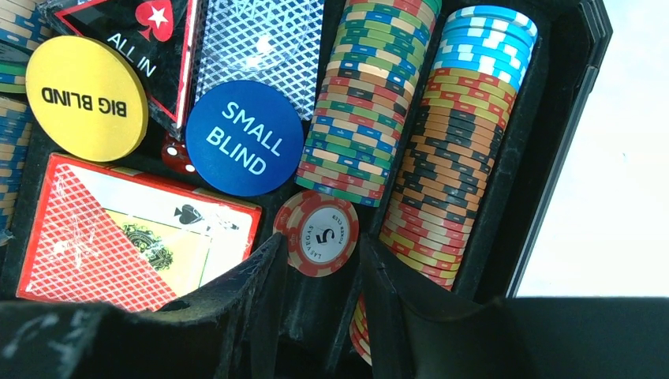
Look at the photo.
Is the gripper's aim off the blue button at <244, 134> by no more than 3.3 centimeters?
no
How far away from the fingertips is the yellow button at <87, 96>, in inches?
around 4.3 inches
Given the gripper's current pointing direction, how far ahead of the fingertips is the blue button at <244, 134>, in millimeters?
around 30 millimeters
